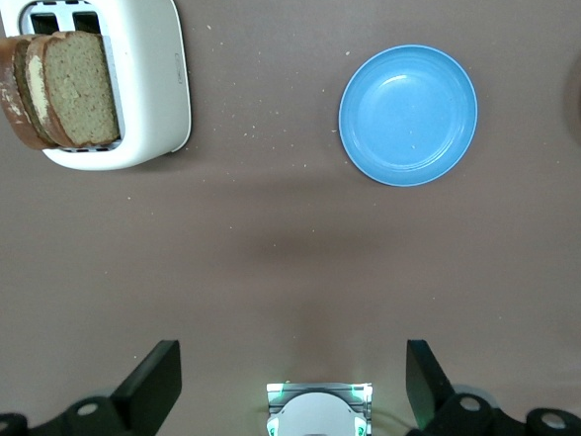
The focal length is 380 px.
How far left or right should I steer the arm to line up with the slice at (66,64) in mm? Leave out the unit. Positive means right.
-224
up/down in my cam frame to face the slice at (66,64)
up
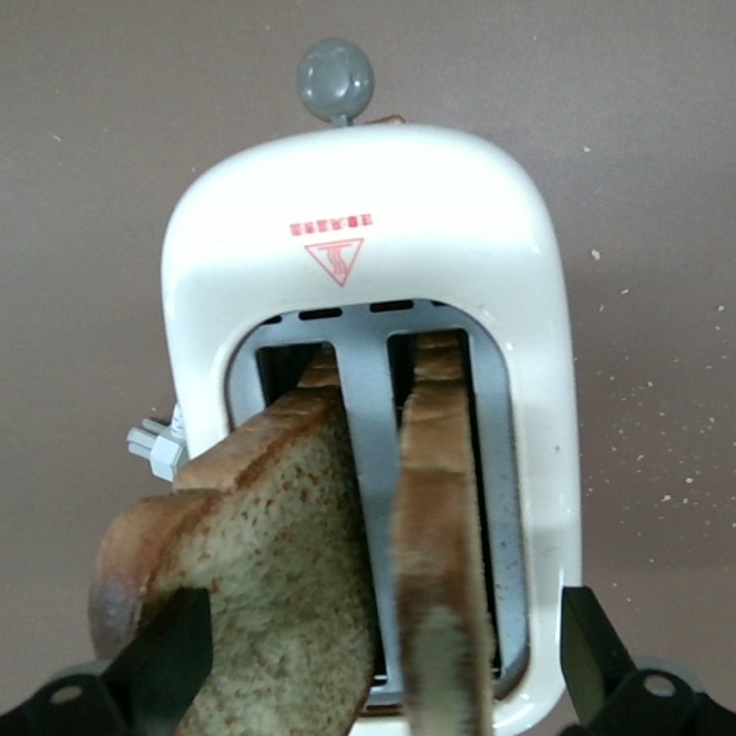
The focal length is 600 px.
How far left or right should I steer the arm to line up with the slice at (258,528) in mm? Leave out the unit. Count right as positive.
-35
up/down in my cam frame to face the slice at (258,528)
up
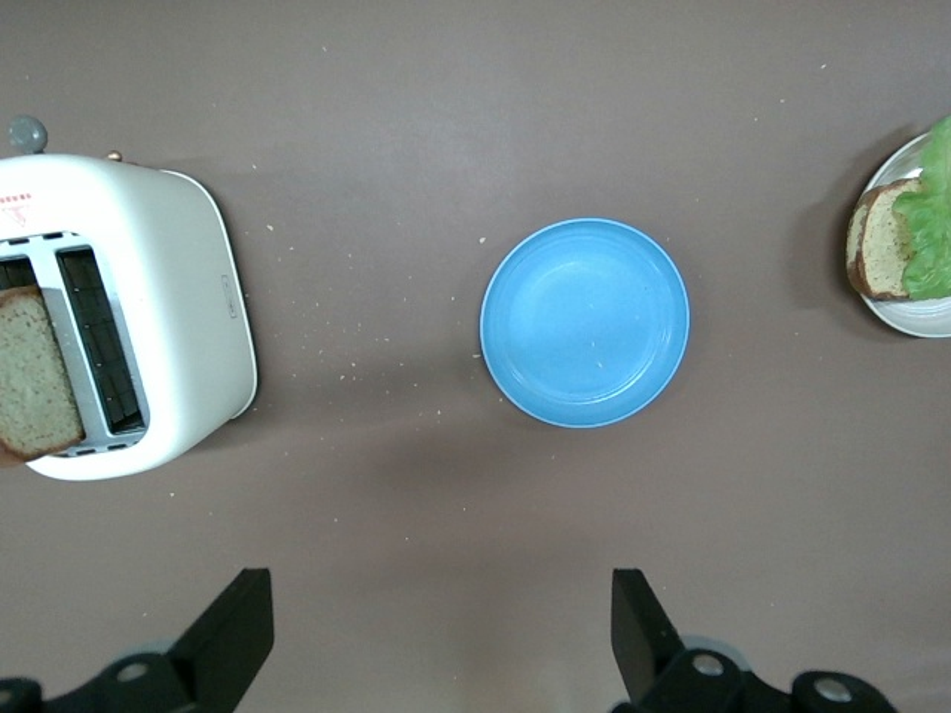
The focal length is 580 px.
How far left or right should I steer the arm to line up with the slice at (40,424) in mm? Leave out the unit. Count right as positive.
-271
up/down in my cam frame to face the toaster at (121,241)
up
